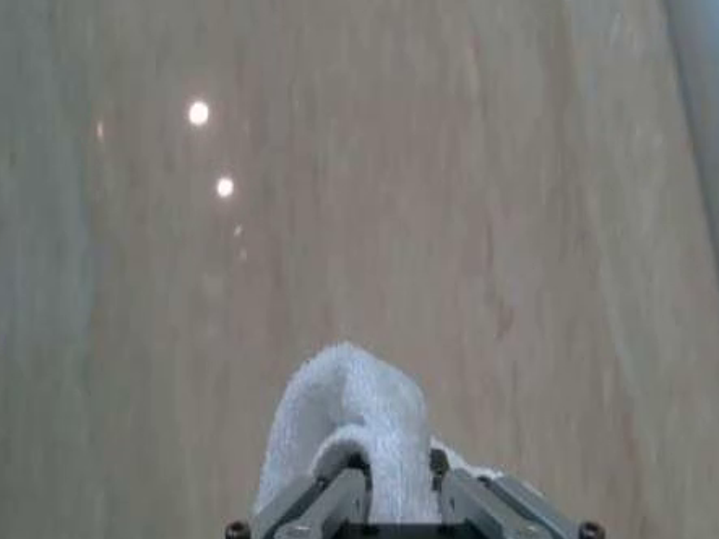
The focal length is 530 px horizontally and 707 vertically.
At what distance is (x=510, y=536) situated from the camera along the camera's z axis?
0.133 meters

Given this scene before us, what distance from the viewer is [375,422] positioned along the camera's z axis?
0.602 feet

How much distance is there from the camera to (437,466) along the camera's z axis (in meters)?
0.184

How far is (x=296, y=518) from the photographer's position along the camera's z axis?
14.8cm

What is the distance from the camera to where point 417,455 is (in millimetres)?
179
